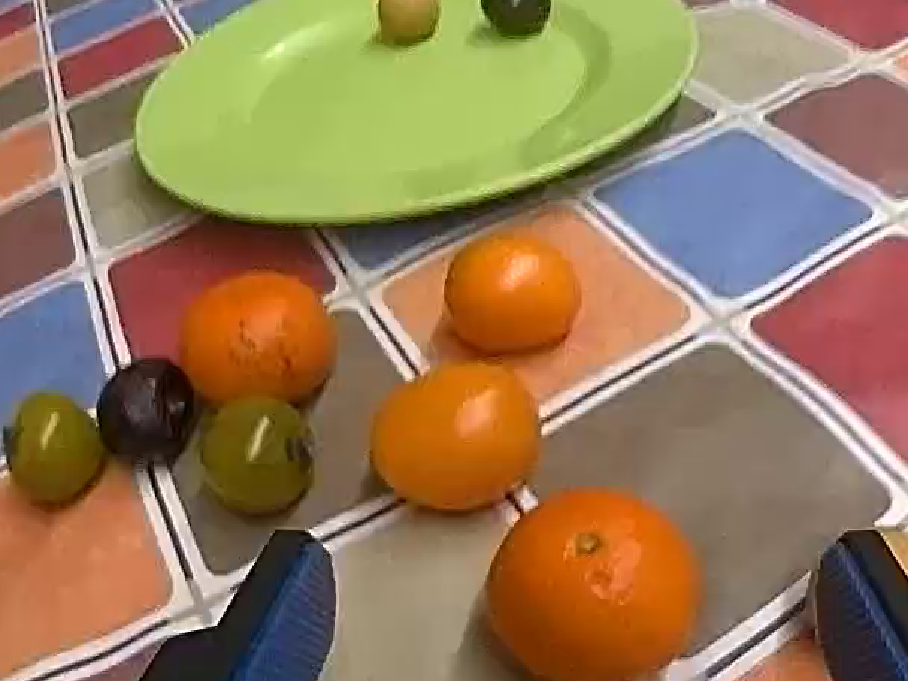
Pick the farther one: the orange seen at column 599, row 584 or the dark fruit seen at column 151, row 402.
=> It would be the dark fruit.
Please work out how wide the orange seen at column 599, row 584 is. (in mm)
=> About 39 millimeters across.
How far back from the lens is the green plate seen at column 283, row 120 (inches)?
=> Maybe 13.6 inches.
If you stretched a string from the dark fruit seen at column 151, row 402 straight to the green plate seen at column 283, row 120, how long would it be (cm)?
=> They're about 16.5 centimeters apart.
